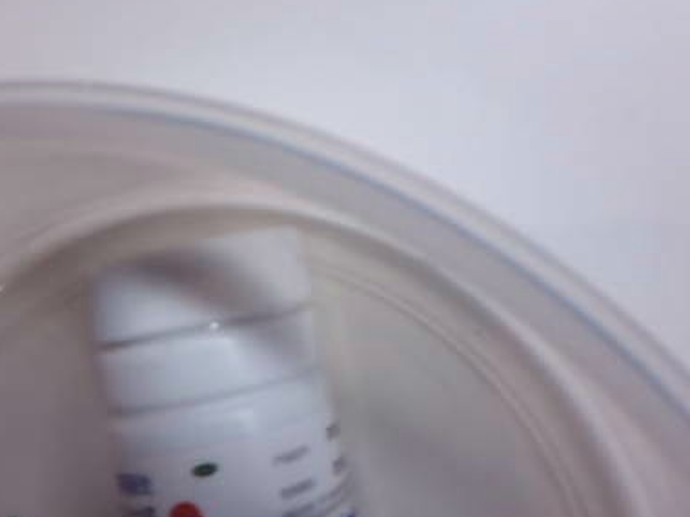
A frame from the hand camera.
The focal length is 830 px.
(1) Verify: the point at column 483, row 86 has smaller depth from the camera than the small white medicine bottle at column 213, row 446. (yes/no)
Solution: no
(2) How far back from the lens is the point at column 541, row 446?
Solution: approximately 13.4 centimeters
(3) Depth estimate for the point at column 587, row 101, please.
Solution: approximately 13.2 centimeters
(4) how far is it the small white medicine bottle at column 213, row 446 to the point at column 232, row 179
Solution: approximately 5.3 centimeters
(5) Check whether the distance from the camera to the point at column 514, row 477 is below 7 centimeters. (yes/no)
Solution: no
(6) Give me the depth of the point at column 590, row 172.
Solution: approximately 13.2 centimeters
